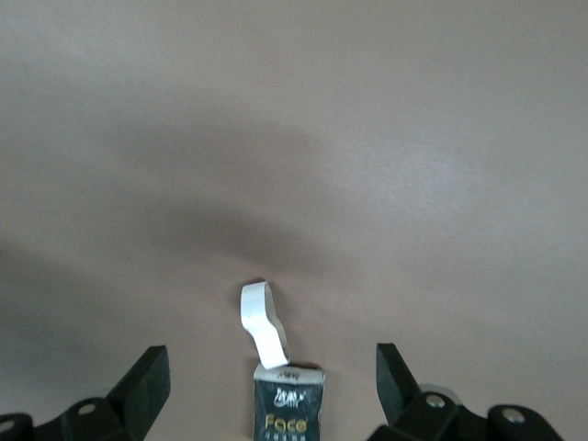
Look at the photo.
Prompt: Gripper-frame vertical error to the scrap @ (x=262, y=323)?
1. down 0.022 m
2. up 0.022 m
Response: 1

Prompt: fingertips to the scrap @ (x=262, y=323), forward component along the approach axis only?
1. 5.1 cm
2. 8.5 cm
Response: 2

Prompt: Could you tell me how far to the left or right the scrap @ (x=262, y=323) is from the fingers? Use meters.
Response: Left 0.012 m

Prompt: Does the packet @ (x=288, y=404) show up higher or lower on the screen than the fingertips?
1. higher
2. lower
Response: 2

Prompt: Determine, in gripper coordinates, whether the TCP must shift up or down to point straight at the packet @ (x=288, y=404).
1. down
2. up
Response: 1

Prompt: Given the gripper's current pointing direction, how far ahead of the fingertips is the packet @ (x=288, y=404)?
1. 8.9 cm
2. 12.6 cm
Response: 1

